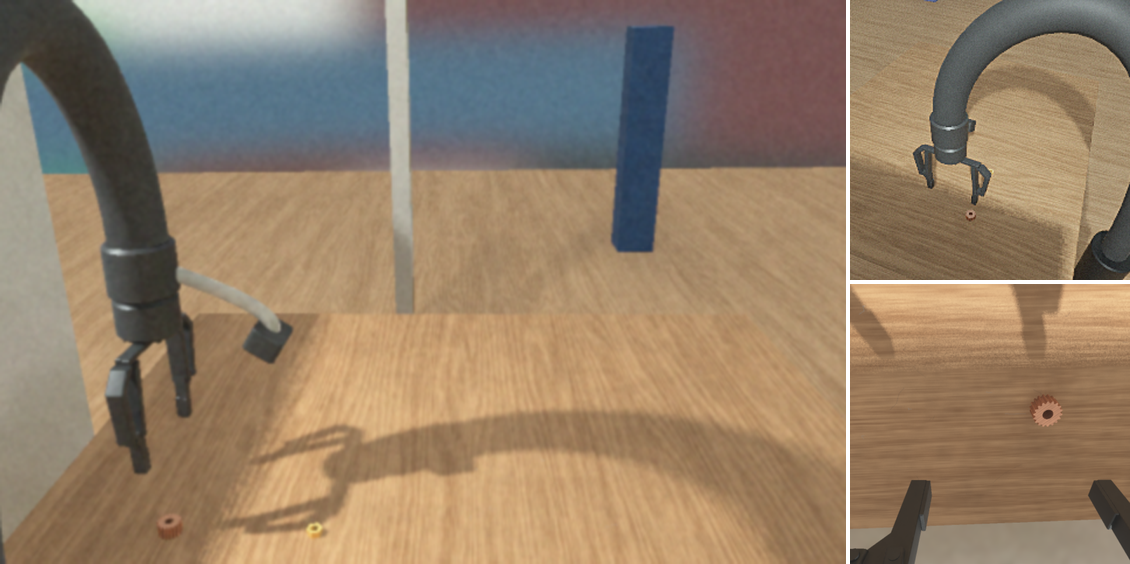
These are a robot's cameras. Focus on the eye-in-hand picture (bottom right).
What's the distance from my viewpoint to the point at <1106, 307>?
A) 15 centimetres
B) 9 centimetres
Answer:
A)
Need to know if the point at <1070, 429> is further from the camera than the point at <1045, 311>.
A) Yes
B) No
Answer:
A)
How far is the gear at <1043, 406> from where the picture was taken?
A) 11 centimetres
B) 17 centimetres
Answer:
B)
